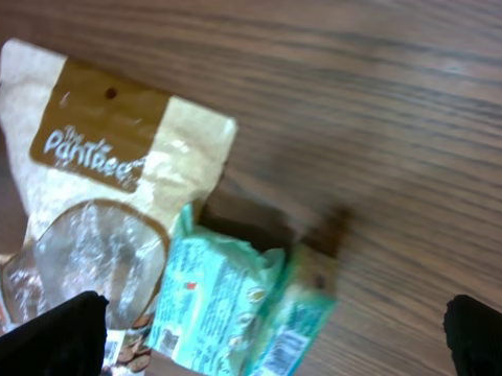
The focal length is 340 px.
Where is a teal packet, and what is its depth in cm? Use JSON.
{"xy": [221, 277], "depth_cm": 20.6}
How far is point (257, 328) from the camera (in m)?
0.200
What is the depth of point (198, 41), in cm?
20.8
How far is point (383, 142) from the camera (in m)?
0.198
